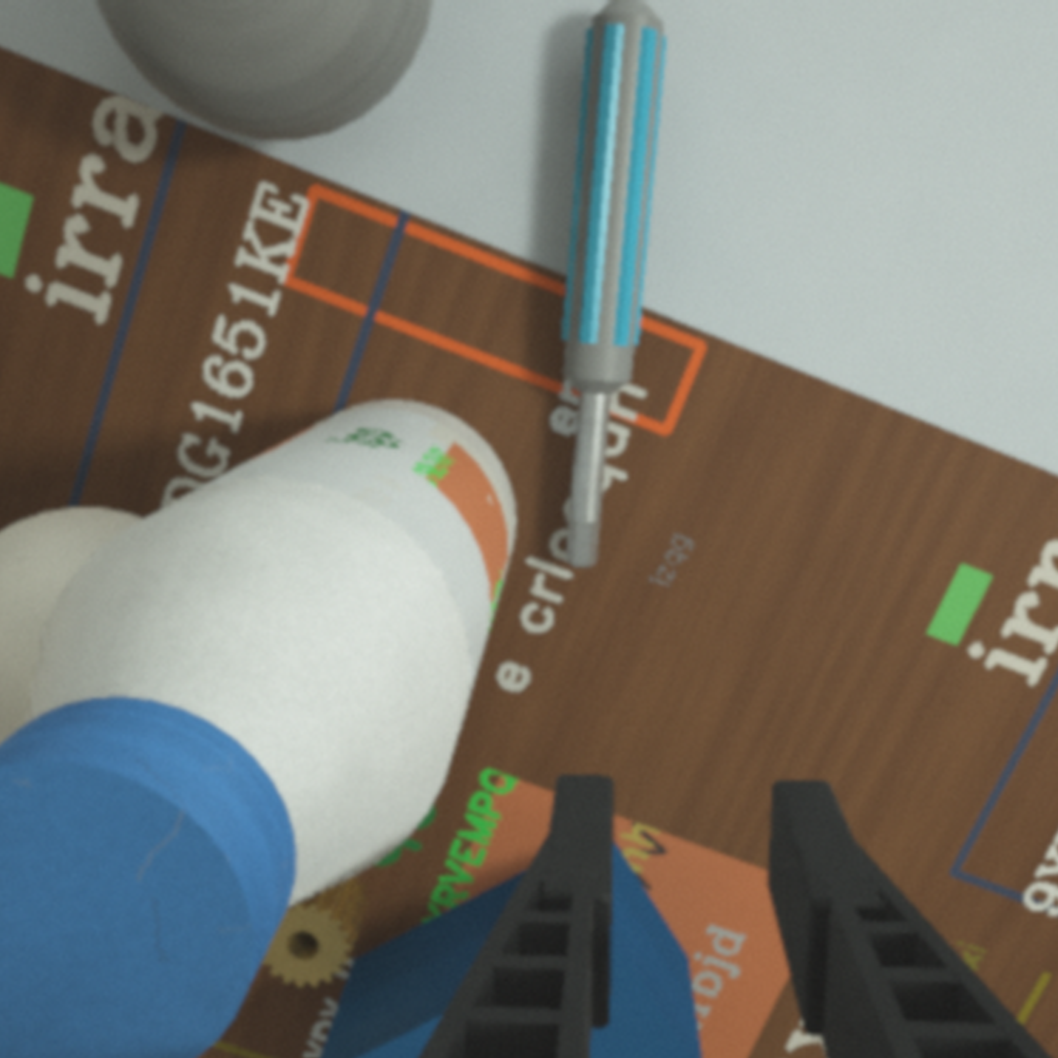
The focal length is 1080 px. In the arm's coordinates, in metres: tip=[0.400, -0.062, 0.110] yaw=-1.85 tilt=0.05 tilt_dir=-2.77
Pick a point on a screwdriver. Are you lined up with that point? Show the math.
Screwdriver: pixel (608, 236)
Going straight down, the gripper lands at: (651, 611)
Error right in the image ≈ -0.011 m
Error up in the image ≈ 0.079 m
Image right, in the arm's axes = (cos(yaw), sin(yaw)) = (cos(-1.85), sin(-1.85)) = (-0.276, -0.961)
Image up, in the arm's axes = (-sin(yaw), cos(yaw)) = (0.961, -0.276)
Move = error right · image right + error up · image up = -0.011 · (-0.276, -0.961) + 0.079 · (0.961, -0.276) = (0.079, -0.011) m
New position = tip + move = (0.400, -0.062) + (0.079, -0.011) = (0.479, -0.073) m
Distance to move = √(0.079² + (-0.011)²) = 0.080 m
Lined up (within 0.02 m)? 0.080 ≥ 0.02, so no
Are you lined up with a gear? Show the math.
Gear: pixel (319, 934)
Going straight down, the gripper lands at: (651, 611)
Error right in the image ≈ -0.072 m
Error up in the image ≈ -0.068 m
Image right, in the arm's axes = (cos(yaw), sin(yaw)) = (cos(-1.85), sin(-1.85)) = (-0.276, -0.961)
Image up, in the arm's axes = (-sin(yaw), cos(yaw)) = (0.961, -0.276)
Move = error right · image right + error up · image up = -0.072 · (-0.276, -0.961) + (-0.068) · (0.961, -0.276) = (-0.045, 0.088) m
New position = tip + move = (0.400, -0.062) + (-0.045, 0.088) = (0.355, 0.026) m
Distance to move = √((-0.045)² + 0.088²) = 0.099 m
Lined up (within 0.02 m)? 0.099 ≥ 0.02, so no
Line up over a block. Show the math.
Block: pixel (443, 948)
Going straight down, the gripper lands at: (651, 611)
Error right in the image ≈ -0.046 m
Error up in the image ≈ -0.073 m
Image right, in the arm's axes = (cos(yaw), sin(yaw)) = (cos(-1.85), sin(-1.85)) = (-0.276, -0.961)
Image up, in the arm's axes = (-sin(yaw), cos(yaw)) = (0.961, -0.276)
Move = error right · image right + error up · image up = -0.046 · (-0.276, -0.961) + (-0.073) · (0.961, -0.276) = (-0.057, 0.064) m
New position = tip + move = (0.400, -0.062) + (-0.057, 0.064) = (0.343, 0.002) m
Distance to move = √((-0.057)² + 0.064²) = 0.086 m
Lined up to begin with (within 0.02 m)? 0.086 ≥ 0.02, so no
